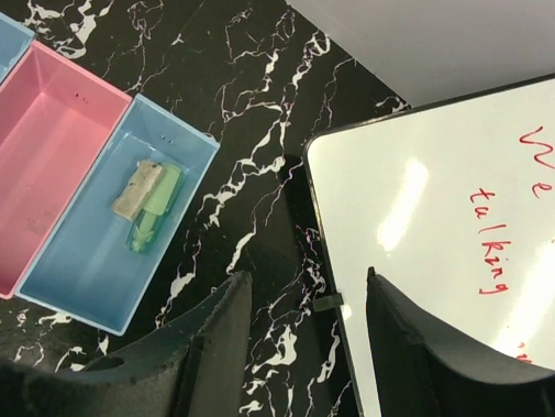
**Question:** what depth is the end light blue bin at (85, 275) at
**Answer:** 0.358 m.

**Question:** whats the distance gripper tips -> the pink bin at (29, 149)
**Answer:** 0.320 m.

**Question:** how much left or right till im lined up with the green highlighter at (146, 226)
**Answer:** Left by 0.142 m.

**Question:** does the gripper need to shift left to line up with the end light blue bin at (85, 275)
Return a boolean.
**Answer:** True

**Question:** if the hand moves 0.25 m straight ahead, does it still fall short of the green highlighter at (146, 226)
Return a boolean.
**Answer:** False

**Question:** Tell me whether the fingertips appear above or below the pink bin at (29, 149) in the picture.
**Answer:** Below.

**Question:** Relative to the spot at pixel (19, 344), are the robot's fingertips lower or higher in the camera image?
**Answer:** Higher.

